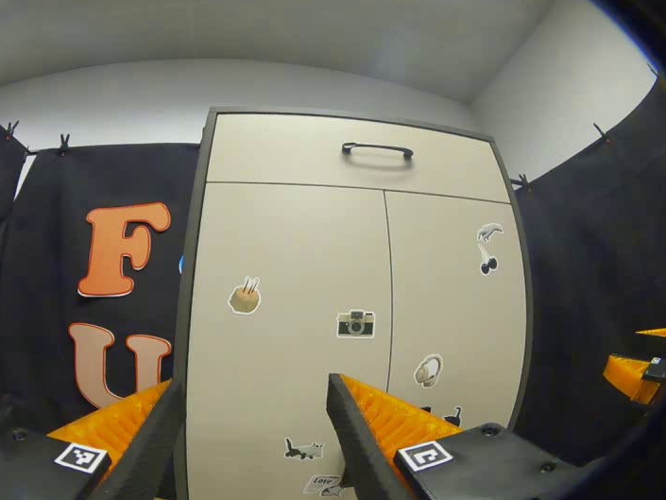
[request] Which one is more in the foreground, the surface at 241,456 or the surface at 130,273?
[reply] The surface at 241,456 is in front.
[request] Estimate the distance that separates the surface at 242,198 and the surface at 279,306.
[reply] roughly 16.9 cm
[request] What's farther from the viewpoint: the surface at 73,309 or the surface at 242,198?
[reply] My answer is the surface at 73,309.
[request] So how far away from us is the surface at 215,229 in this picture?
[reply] Roughly 36.5 cm.
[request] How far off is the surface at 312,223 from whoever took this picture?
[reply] It's roughly 39.0 cm from the lens.
